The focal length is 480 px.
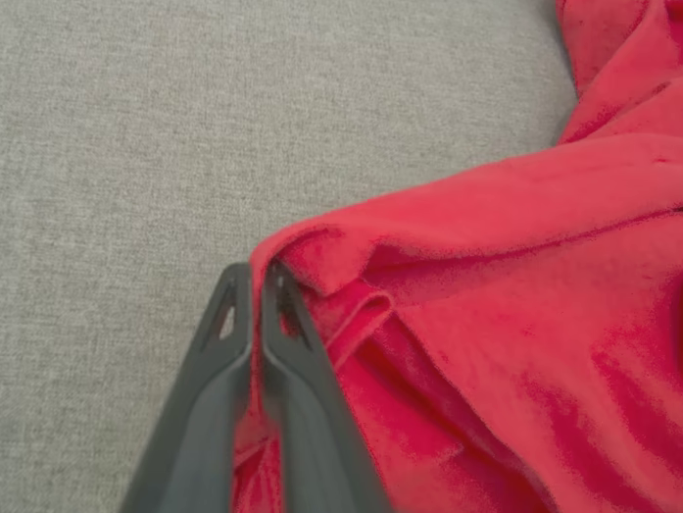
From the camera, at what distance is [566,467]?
157 millimetres

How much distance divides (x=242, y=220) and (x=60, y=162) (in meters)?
0.072

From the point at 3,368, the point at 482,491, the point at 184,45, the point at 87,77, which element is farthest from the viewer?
the point at 184,45

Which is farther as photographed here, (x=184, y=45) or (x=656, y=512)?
(x=184, y=45)

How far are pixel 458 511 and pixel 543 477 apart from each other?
0.087ft

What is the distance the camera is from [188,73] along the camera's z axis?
199 millimetres

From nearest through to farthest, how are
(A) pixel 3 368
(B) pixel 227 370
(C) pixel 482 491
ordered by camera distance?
(B) pixel 227 370 → (A) pixel 3 368 → (C) pixel 482 491

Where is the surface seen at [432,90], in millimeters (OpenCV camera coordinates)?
(42, -79, 239)

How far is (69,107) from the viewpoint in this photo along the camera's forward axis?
173 mm

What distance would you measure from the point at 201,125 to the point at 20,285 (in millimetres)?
93

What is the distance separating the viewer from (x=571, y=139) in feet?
0.789

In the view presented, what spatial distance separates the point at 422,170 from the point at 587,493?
127mm

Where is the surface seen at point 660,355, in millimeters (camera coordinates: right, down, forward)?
(102, 32, 175)

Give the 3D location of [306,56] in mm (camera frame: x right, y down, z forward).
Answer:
(-16, -94, 224)

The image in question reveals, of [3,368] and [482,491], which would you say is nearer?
[3,368]

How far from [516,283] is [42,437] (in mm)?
148

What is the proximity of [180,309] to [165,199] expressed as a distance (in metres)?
0.043

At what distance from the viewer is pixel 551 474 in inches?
6.02

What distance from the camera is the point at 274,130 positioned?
198mm

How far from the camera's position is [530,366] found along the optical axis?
0.497 feet

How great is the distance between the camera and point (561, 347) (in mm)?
159

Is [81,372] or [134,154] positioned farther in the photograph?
[134,154]

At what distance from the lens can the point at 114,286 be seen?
149 mm
